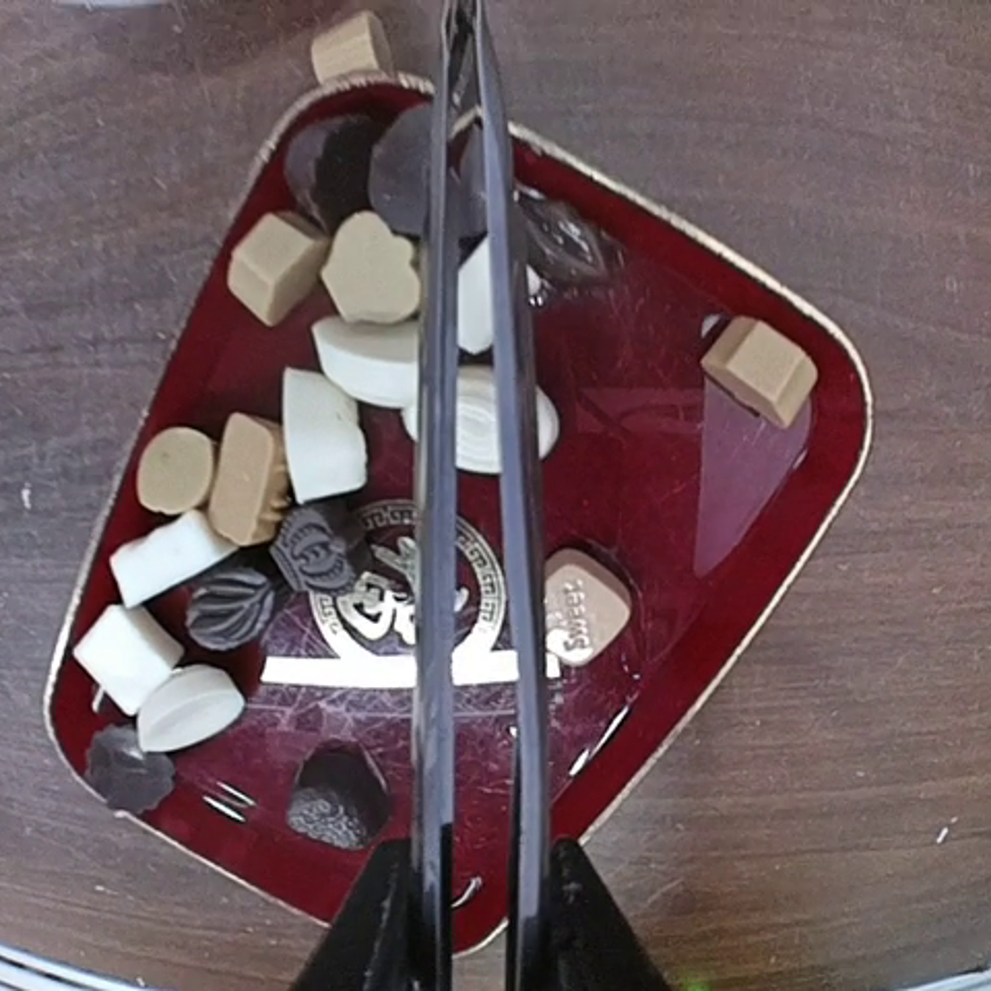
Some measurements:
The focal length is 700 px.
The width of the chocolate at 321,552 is 2.4 cm.
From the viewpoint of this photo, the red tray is 18.2 cm away.
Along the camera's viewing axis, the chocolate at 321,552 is 17.6 cm out.
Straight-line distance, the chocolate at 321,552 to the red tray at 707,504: 10.3 cm.
